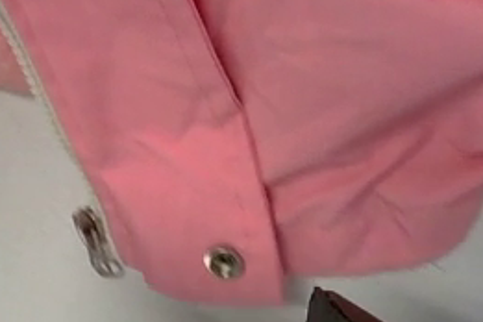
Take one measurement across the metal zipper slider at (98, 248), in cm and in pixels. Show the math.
True size ≈ 2.5 cm
Endpoints: (81, 210), (111, 276)
Apparent size = √((111 - 81)² + (276 - 210)²) = 72 px
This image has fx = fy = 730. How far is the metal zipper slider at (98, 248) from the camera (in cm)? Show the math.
Distance from the camera = focal length · true size / apparent size = 730 · 2.5 / 72 = 25.3 cm
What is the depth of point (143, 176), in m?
0.193
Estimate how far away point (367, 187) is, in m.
0.183
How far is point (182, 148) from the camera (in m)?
0.185
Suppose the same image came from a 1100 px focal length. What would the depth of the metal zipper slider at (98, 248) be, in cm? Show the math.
Distance from the camera = focal length · true size / apparent size = 1100 · 2.5 / 72 = 38.2 cm
